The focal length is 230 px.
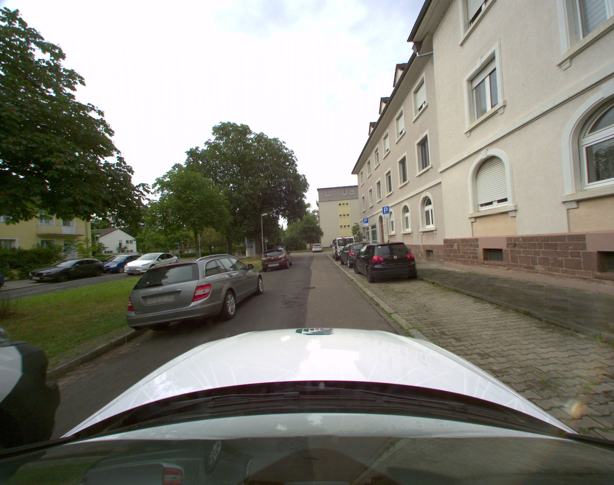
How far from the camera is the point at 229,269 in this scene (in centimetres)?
565

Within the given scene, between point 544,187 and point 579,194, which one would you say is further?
point 544,187

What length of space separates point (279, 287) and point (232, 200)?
15764mm

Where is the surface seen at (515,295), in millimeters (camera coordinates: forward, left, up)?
(4876, -4333, -1140)

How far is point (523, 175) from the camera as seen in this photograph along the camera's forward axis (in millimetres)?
6086

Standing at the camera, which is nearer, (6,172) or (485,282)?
(6,172)

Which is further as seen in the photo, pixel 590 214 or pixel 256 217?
pixel 256 217

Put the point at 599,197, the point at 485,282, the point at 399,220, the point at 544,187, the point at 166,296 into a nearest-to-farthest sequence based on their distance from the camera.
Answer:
1. the point at 166,296
2. the point at 599,197
3. the point at 544,187
4. the point at 485,282
5. the point at 399,220

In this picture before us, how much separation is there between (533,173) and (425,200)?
6.54 metres

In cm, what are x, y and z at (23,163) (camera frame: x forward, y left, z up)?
(519, 651, 174)

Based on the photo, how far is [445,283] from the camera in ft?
22.3

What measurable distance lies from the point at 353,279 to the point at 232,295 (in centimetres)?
560

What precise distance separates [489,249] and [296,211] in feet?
64.1

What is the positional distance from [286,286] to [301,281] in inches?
40.9

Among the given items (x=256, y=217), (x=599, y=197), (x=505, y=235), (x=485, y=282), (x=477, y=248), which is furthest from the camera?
(x=256, y=217)

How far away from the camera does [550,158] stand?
5390mm

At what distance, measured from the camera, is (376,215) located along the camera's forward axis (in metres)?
21.2

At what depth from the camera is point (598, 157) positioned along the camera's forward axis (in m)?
4.98

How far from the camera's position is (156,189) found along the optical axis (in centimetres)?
1474

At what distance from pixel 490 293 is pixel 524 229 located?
2419 millimetres

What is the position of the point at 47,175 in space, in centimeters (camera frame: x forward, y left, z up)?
(531, 610, 150)

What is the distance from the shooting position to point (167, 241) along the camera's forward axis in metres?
46.8

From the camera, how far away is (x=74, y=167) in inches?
186
